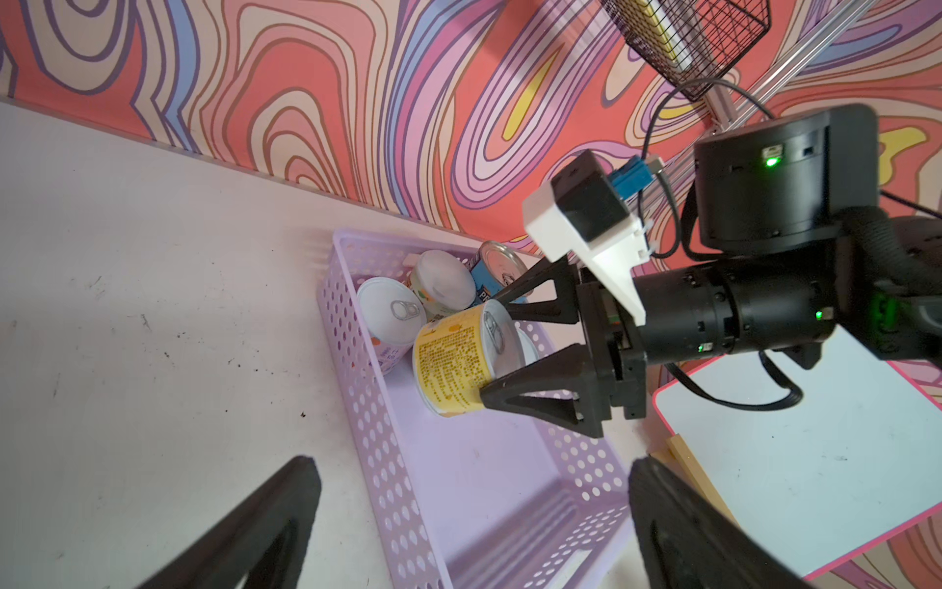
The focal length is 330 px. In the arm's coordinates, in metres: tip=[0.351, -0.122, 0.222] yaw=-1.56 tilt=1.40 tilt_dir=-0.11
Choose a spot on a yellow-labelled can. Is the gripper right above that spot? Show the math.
Yellow-labelled can: pixel (448, 357)
Spot straight below the gripper: below the image
Offset right in the image ≈ 0.036 m
Offset up in the image ≈ 0.116 m
Image right, in the arm's axes = (cos(yaw), sin(yaw)) = (cos(-1.56), sin(-1.56)) = (0.011, -1.000)
Image up, in the arm's axes = (-sin(yaw), cos(yaw)) = (1.000, 0.011)
Move = offset right × image right + offset up × image up = 0.036 × (0.011, -1.000) + 0.116 × (1.000, 0.011) = (0.116, -0.035) m
Goal = tip + move = (0.351, -0.122) + (0.116, -0.035) = (0.467, -0.157) m
Distance to move = √(0.116² + (-0.035)²) = 0.121 m
Lined up (within 0.02 m)? 0.121 ≥ 0.02, so no
